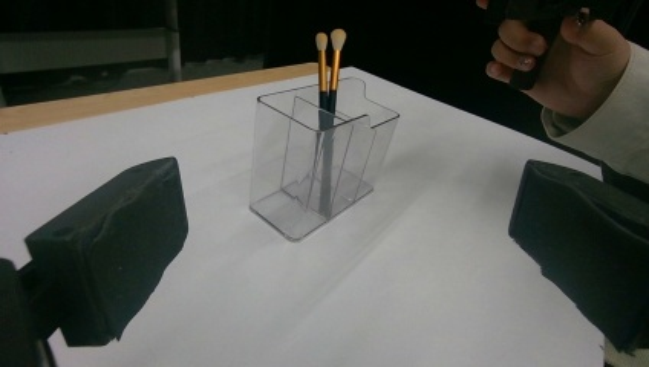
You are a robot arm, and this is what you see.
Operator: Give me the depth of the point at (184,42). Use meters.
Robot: around 2.374 meters
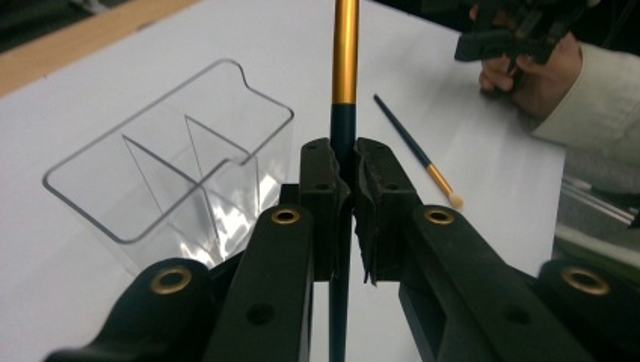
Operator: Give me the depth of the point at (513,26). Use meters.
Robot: around 0.301 meters
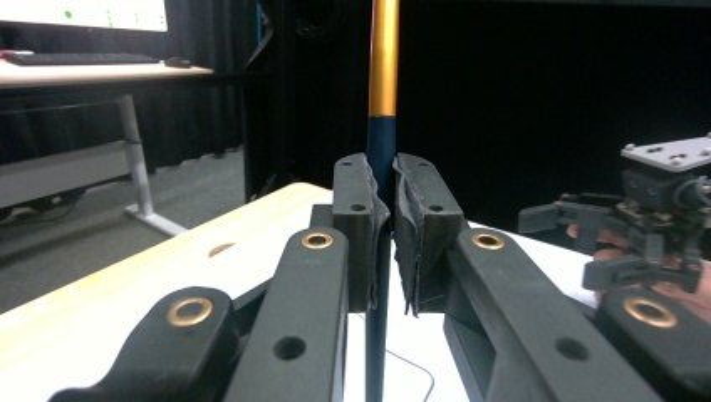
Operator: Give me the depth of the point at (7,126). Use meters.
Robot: around 1.582 meters
